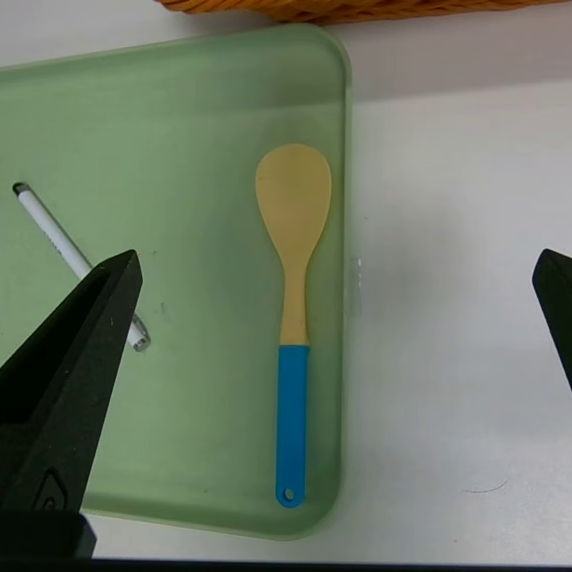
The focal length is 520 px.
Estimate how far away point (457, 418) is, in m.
0.249
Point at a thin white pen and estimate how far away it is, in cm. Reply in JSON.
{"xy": [37, 211], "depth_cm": 31.5}
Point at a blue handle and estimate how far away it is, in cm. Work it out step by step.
Pixel: (291, 376)
Endpoints: (289, 507), (294, 346)
Apparent size = √((294 − 289)² + (507 − 346)²) = 161 px
Real size ≈ 7.7 cm
Distance = focal length × real size ÷ apparent size = 520 × 7.7 ÷ 161 = 24.9 cm
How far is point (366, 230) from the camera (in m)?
0.271
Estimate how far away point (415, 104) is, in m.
0.276
